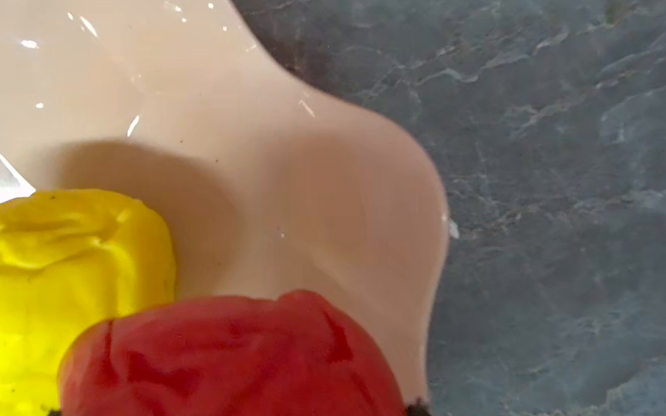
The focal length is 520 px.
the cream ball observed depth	No cream ball visible
yellow ball position in the image	(57, 307)
